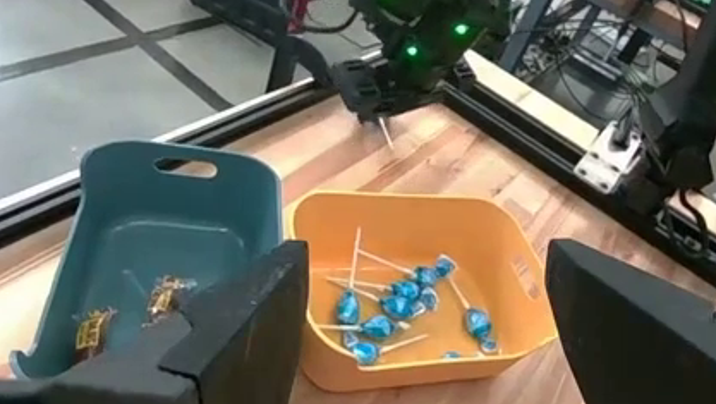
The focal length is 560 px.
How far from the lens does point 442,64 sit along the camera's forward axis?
0.548 metres

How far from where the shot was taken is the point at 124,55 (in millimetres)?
2064

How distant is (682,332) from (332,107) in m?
0.630

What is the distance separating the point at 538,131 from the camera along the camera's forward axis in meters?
0.743

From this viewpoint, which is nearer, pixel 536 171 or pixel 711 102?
pixel 711 102

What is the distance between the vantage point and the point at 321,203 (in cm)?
45.2

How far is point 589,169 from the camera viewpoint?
0.697 meters

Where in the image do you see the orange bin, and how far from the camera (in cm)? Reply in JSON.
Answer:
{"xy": [521, 277], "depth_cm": 46.9}

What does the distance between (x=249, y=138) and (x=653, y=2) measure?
1.417 meters

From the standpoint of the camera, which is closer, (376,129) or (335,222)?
(335,222)

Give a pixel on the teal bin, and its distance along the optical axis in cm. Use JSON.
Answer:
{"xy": [114, 227], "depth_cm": 45.7}

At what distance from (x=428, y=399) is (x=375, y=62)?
32.9 cm

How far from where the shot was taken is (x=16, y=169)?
1.564 m

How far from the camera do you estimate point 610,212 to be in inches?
26.52

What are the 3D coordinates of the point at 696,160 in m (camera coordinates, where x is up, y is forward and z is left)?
(0.044, 0.579, -0.365)

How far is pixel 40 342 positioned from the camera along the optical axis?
33.7 cm

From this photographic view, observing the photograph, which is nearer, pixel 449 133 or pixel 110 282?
pixel 110 282

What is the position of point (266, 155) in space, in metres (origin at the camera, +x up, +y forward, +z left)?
(0.049, 0.587, 0.095)
